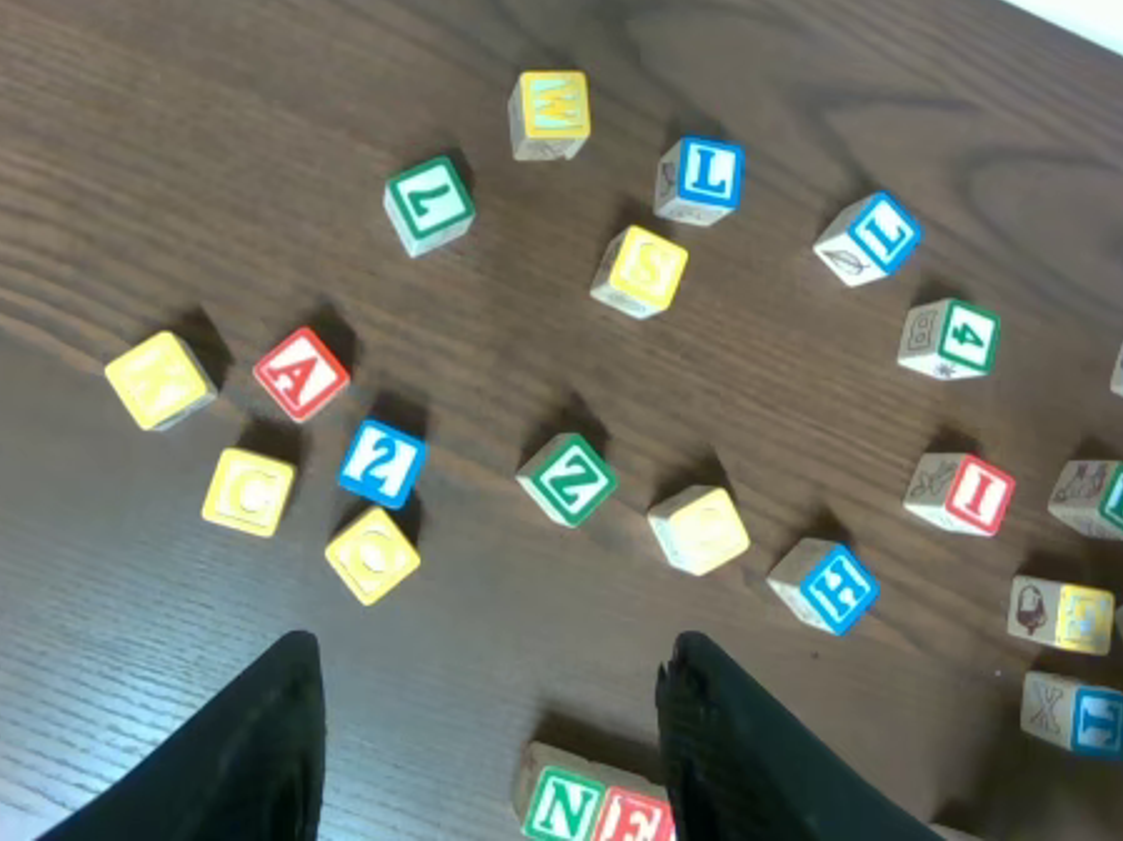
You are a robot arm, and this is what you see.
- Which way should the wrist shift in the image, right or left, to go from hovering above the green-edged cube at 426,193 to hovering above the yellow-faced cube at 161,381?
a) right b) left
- b)
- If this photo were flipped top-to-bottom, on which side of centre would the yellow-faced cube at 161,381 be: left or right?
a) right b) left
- b)
